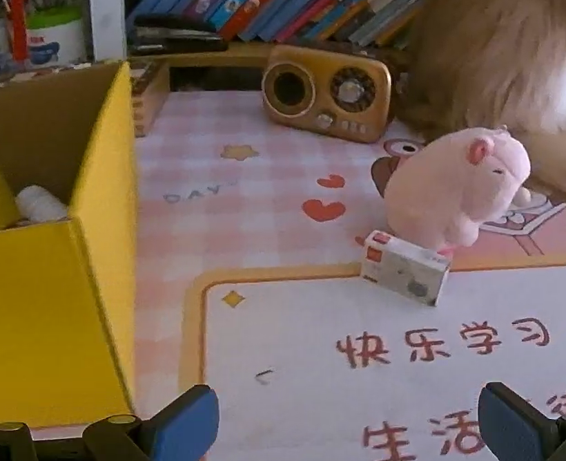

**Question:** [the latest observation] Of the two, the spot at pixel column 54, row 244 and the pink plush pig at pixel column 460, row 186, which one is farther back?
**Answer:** the pink plush pig at pixel column 460, row 186

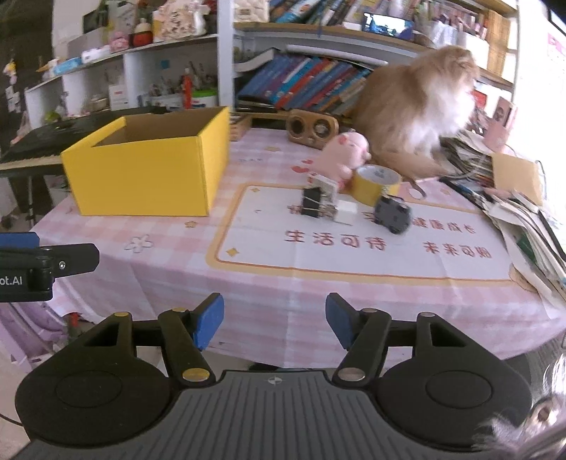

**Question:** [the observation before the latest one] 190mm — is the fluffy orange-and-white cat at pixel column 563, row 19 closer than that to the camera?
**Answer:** no

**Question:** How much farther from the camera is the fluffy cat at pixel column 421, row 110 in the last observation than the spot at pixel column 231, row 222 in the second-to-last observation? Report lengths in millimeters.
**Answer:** 91mm

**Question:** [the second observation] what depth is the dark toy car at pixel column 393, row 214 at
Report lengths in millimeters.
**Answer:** approximately 339mm

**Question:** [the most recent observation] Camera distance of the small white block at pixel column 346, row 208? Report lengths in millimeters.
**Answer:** approximately 347mm

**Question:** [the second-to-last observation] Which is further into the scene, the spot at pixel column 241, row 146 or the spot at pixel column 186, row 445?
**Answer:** the spot at pixel column 241, row 146

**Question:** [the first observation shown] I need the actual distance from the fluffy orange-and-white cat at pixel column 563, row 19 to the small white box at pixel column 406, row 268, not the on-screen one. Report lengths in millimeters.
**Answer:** approximately 330mm

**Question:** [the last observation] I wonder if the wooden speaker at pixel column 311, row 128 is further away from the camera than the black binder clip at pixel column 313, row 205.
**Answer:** yes

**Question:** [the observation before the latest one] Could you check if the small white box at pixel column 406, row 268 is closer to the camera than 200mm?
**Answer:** no

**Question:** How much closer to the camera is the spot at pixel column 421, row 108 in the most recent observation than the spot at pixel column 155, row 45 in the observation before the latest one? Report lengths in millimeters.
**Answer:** 158mm

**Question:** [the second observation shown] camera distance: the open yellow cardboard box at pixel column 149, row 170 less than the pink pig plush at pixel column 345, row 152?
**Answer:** yes

